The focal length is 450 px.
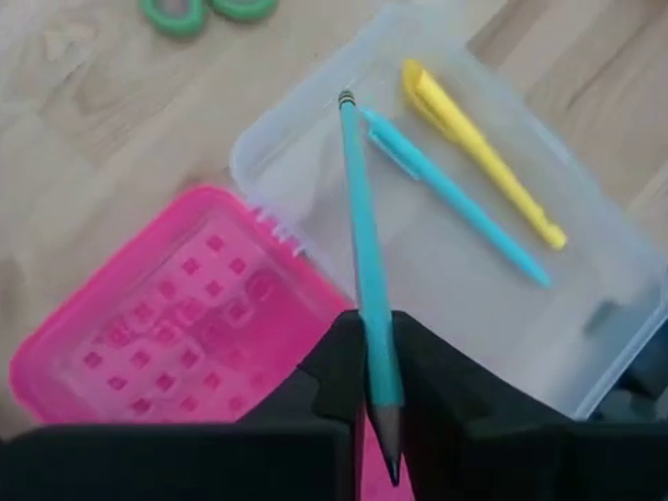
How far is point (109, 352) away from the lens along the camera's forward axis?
215mm

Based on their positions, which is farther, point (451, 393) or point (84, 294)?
point (84, 294)

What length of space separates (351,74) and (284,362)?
0.538 ft

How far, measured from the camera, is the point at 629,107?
27.7cm

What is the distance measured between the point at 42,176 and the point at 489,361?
0.861ft

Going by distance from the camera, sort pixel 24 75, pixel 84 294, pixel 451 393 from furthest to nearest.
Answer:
pixel 24 75
pixel 84 294
pixel 451 393

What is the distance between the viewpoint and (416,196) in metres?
0.26

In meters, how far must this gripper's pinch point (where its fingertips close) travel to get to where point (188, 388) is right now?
0.15

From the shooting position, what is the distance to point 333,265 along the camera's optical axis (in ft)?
0.81

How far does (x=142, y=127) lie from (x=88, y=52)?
0.05m

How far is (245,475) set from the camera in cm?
3.6

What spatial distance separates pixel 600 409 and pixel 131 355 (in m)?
0.26

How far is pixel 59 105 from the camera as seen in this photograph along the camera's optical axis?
0.780 feet

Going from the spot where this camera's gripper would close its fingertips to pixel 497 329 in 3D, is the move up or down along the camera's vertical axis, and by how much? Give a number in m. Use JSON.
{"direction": "down", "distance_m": 0.025}

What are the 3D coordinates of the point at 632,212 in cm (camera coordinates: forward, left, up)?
(27.3, -18.3, 2.3)

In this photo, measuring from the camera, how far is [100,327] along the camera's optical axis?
8.43 inches

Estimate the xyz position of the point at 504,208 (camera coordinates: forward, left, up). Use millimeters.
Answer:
(263, -100, 25)

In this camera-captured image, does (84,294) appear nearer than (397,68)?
Yes

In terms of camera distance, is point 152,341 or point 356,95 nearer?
point 152,341

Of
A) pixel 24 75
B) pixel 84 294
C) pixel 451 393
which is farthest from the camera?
pixel 24 75

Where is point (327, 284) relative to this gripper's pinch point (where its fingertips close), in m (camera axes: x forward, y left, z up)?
(0.129, 0.014, 0.002)

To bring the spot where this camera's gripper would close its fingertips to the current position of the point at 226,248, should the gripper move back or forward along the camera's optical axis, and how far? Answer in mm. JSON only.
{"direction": "forward", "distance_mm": 123}

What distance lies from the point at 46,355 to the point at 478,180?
24.1cm

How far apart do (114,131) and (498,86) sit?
0.721 ft

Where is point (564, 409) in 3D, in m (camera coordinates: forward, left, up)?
(0.253, -0.131, -0.091)

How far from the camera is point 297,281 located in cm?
23.9

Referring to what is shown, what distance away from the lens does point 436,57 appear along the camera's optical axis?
0.26m
